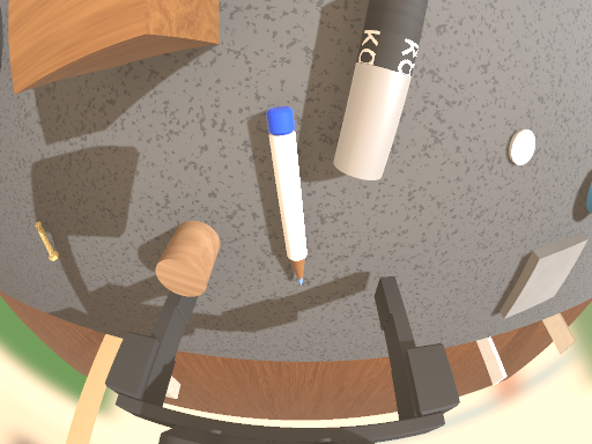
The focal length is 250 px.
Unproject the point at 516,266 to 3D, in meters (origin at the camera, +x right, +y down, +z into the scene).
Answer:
(0.163, 0.033, 0.136)

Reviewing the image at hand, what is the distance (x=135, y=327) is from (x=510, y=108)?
0.30 meters

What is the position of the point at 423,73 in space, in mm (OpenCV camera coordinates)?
(47, -55, 74)

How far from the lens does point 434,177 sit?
0.10 meters

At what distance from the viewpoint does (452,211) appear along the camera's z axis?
10.9 centimetres

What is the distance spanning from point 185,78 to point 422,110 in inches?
3.54

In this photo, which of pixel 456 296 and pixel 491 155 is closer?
pixel 491 155

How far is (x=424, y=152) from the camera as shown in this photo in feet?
0.30

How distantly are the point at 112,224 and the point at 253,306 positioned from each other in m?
0.10

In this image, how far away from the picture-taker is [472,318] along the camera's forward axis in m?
0.17

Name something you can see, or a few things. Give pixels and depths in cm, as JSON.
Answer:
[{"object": "cylinder", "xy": [189, 259], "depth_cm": 9.5}, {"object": "battery", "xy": [379, 86], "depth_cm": 6.4}, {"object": "coin", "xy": [522, 147], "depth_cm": 8.5}, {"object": "bolt", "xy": [44, 236], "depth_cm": 11.7}, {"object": "tile", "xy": [544, 274], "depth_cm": 13.0}, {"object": "pen", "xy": [288, 184], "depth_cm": 9.3}]

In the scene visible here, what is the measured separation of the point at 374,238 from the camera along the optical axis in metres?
0.12

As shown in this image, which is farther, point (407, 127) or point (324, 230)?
point (324, 230)

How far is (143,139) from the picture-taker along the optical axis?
0.09 m

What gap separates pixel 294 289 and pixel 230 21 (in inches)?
5.23

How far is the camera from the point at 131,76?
74mm

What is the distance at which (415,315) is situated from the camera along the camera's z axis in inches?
6.34
